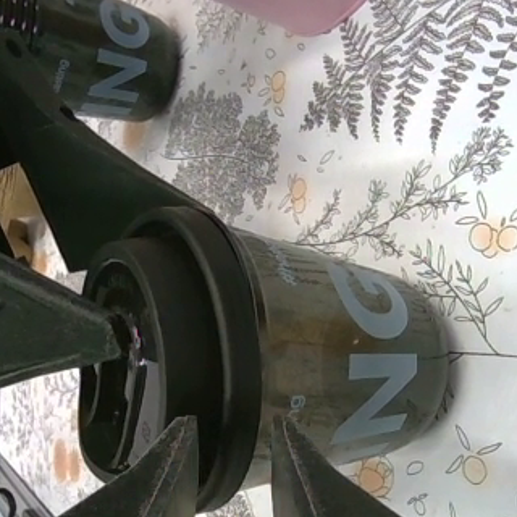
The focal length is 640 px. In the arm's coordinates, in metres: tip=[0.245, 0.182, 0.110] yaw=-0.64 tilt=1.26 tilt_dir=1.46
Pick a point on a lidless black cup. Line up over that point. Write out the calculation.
Lidless black cup: pixel (256, 330)
Where the gripper would land: (240, 431)
Error right in the picture ≈ 0.001 m
Error up in the picture ≈ 0.023 m
Picture right, in the arm's axes = (cos(yaw), sin(yaw)) = (cos(-0.64), sin(-0.64)) = (0.802, -0.597)
Picture up, in the arm's axes = (-sin(yaw), cos(yaw)) = (0.597, 0.802)
Move = error right × picture right + error up × picture up = 0.001 × (0.802, -0.597) + 0.023 × (0.597, 0.802) = (0.015, 0.018) m
New position = tip + move = (0.245, 0.182) + (0.015, 0.018) = (0.260, 0.200) m
Distance to move = √(0.015² + 0.018²) = 0.023 m
Lined up to begin with (within 0.02 m)? 0.023 ≥ 0.02, so no
